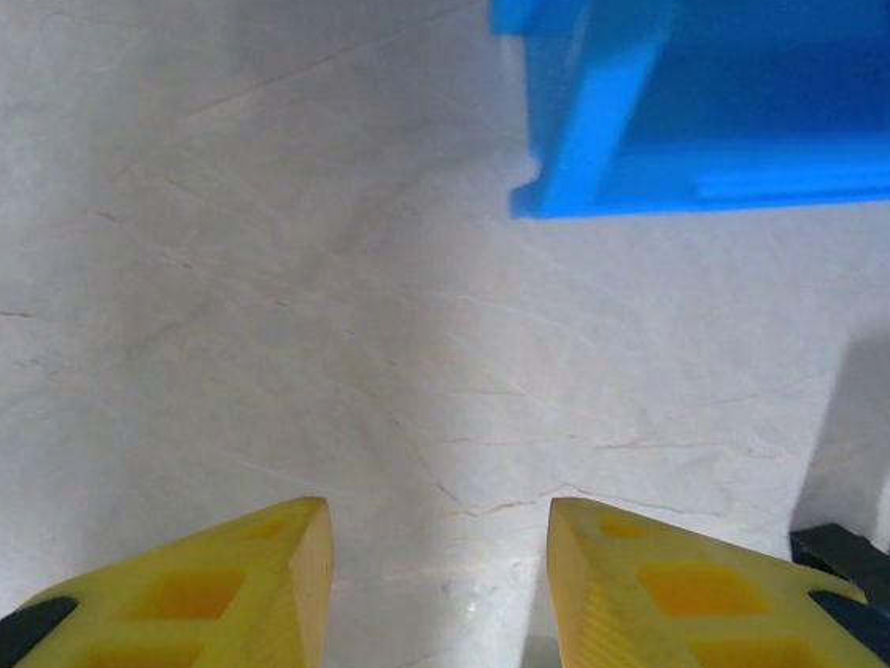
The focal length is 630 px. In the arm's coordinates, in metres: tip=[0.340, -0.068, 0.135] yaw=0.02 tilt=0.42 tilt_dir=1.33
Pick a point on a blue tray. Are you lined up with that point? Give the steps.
Blue tray: pixel (777, 80)
Where the gripper would land: (397, 387)
Offset right in the image: about 0.129 m
Offset up in the image: about 0.100 m
Image right, in the arm's axes = (cos(yaw), sin(yaw)) = (cos(0.02), sin(0.02)) = (1.000, 0.020)
Image up, in the arm's axes = (-sin(yaw), cos(yaw)) = (-0.020, 1.000)
Move = offset right * image right + offset up * image up = 0.129 * (1.000, 0.020) + 0.100 * (-0.020, 1.000) = (0.127, 0.103) m
Target = tip + move = (0.340, -0.068) + (0.127, 0.103) = (0.467, 0.035) m
Length of the move = sqrt(0.127^2 + 0.103^2) = 0.164 m
Lined up (within 0.02 m)? 0.164 >= 0.02, so no
